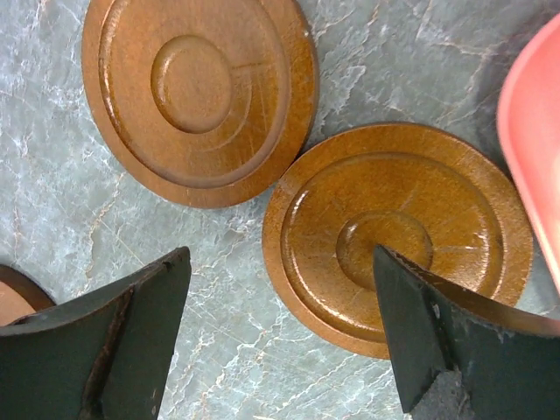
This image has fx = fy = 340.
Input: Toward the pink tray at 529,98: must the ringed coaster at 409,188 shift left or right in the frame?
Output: right
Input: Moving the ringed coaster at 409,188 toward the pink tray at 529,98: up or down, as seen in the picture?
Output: up
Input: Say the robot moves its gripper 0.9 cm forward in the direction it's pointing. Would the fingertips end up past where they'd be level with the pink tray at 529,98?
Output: no
